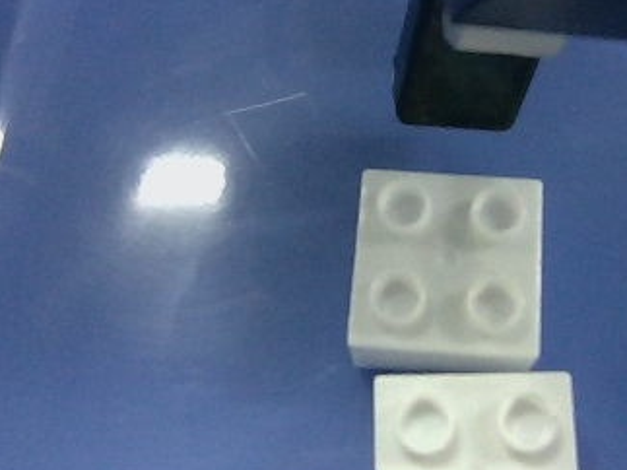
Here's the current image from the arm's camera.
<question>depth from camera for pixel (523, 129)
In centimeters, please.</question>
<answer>~17.9 cm</answer>
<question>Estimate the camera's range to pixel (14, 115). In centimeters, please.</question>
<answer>~19.1 cm</answer>
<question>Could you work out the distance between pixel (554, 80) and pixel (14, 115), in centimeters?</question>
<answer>~11.1 cm</answer>
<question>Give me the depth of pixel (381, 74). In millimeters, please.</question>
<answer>~186 mm</answer>
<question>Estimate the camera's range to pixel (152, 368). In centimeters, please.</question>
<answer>~17.0 cm</answer>
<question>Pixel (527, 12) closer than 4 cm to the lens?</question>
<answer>No</answer>
